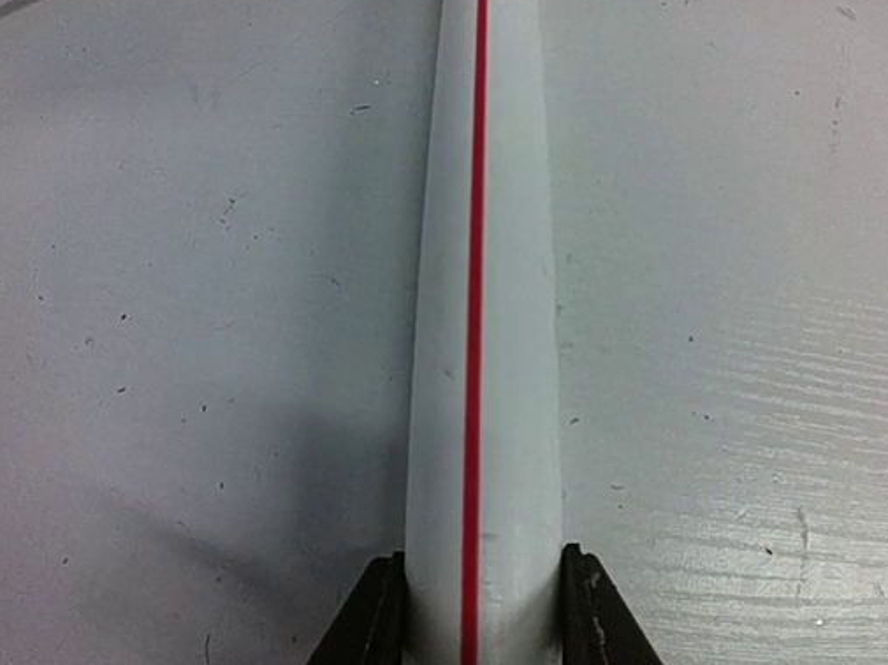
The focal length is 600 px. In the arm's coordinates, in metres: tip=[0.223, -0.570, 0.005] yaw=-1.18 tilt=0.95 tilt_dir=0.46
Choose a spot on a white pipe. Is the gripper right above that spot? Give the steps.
White pipe: at (517, 540)
Going straight down, the gripper lands at: (491, 577)
Offset right in the picture ≈ 0.005 m
Offset up in the picture ≈ 0.007 m
Picture right, in the arm's axes = (cos(yaw), sin(yaw)) = (cos(-1.18), sin(-1.18)) = (0.381, -0.925)
Picture up, in the arm's axes = (-sin(yaw), cos(yaw)) = (0.925, 0.381)
Move = offset right * picture right + offset up * picture up = 0.005 * (0.381, -0.925) + 0.007 * (0.925, 0.381) = (0.008, -0.002) m
Target = tip + move = (0.223, -0.570) + (0.008, -0.002) = (0.231, -0.572) m
Length of the move = sqrt(0.008^2 + (-0.002)^2) = 0.008 m
Lined up (within 0.02 m)? 0.008 < 0.02, so yes
